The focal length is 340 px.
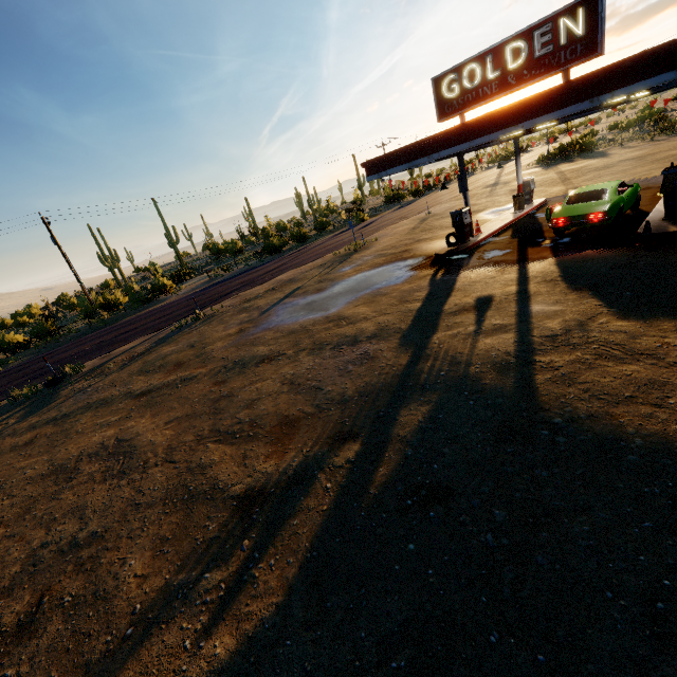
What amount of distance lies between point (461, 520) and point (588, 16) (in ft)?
45.5

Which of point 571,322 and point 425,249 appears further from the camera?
point 425,249

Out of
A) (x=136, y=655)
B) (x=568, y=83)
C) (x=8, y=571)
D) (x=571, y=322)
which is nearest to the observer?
(x=136, y=655)

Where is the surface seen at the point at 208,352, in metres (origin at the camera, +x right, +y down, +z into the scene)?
(-4.76, 0.52, 12.42)

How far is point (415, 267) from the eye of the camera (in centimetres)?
1535

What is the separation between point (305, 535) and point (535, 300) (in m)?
7.79

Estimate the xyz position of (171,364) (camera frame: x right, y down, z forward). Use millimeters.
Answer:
(-6164, 959, 12523)

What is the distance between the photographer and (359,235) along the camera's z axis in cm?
2867

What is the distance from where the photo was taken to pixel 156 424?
28.1 feet

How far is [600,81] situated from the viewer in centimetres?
867

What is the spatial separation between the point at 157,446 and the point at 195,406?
4.88ft

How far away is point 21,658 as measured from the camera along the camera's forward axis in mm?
4145

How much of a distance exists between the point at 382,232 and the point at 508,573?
2591cm

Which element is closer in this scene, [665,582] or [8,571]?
[665,582]

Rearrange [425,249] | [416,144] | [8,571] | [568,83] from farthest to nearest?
[425,249] → [416,144] → [568,83] → [8,571]

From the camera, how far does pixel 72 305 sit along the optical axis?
129ft

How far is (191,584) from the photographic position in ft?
14.3

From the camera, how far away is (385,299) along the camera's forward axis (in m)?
12.2

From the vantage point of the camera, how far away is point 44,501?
22.9ft

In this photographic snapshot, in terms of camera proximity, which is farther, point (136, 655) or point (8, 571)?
point (8, 571)

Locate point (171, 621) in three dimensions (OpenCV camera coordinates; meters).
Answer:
(-1.98, 3.36, 4.02)

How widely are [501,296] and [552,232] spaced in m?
7.18

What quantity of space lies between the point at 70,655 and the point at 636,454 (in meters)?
7.28
